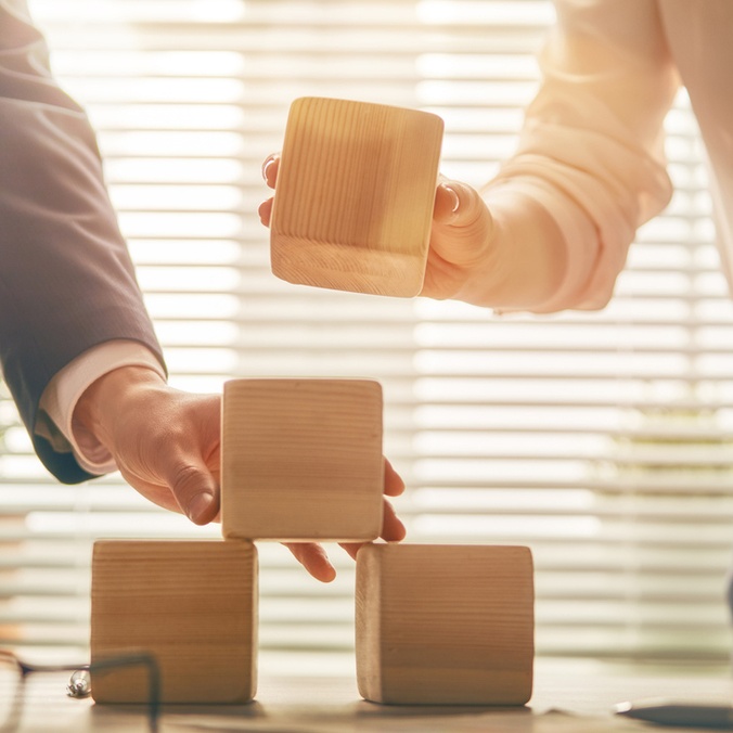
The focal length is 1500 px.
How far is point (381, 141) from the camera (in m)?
0.68
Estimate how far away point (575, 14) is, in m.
0.95
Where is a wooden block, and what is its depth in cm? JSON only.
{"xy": [355, 195], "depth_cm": 67.9}
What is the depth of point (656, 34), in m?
0.93
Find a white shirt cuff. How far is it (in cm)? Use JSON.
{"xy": [72, 394], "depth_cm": 74.7}
